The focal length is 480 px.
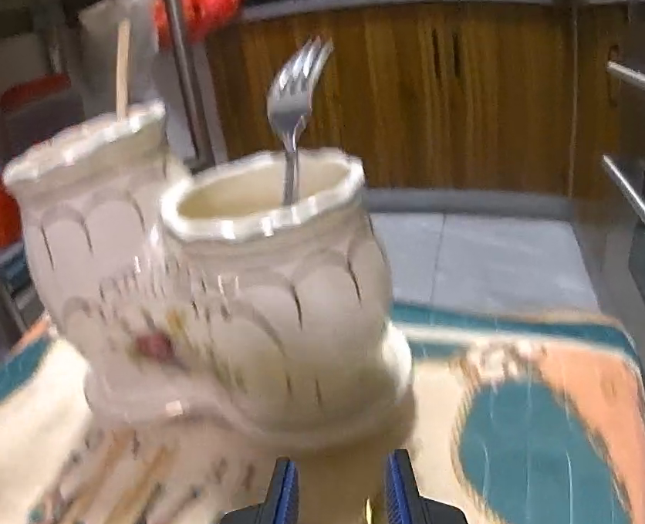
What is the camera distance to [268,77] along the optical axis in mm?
1552

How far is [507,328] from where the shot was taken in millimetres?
262

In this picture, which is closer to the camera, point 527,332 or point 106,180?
point 106,180

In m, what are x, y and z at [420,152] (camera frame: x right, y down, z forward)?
(0.319, -0.374, 1.546)

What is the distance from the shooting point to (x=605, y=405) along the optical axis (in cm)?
20.0

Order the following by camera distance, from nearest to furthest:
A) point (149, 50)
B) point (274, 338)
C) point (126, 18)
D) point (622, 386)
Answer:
point (274, 338), point (622, 386), point (126, 18), point (149, 50)

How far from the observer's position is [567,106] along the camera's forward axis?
1.314 meters

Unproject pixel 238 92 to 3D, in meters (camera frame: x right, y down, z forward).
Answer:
(-0.296, -0.613, 1.607)

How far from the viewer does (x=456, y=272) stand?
1304 millimetres

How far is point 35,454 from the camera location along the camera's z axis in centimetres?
22.8

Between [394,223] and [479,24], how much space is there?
0.734 metres

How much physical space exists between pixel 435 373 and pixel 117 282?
165 millimetres

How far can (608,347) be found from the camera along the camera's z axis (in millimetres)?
237

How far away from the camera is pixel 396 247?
1474 mm

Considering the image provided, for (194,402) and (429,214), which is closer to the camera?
(194,402)

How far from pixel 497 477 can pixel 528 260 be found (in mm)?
1255

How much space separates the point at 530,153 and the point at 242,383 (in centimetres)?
149.2

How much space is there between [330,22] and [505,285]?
0.976 meters

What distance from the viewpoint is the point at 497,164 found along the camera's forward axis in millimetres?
1484

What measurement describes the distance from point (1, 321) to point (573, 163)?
1.556 m

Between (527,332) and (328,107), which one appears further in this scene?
(328,107)

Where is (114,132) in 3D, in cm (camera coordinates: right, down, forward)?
(-8.1, -5.4, 17.1)

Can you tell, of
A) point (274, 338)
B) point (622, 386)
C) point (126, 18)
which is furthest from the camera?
point (126, 18)
